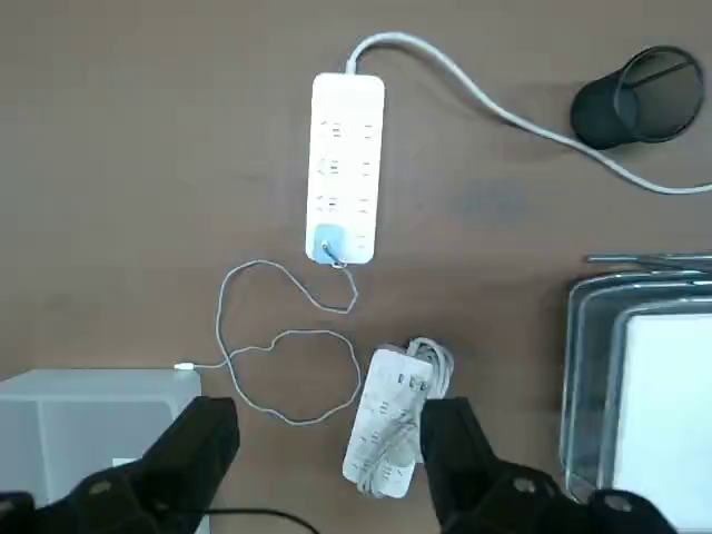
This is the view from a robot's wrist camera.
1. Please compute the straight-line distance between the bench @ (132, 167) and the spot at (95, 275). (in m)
0.144 meters.
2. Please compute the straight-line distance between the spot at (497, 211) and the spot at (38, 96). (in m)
0.563 meters.
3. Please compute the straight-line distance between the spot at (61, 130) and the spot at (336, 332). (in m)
0.409 meters.
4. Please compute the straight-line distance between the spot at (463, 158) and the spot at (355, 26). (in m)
0.197 meters.
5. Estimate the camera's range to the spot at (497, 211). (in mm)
526 millimeters.
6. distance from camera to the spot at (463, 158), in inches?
20.3 inches.
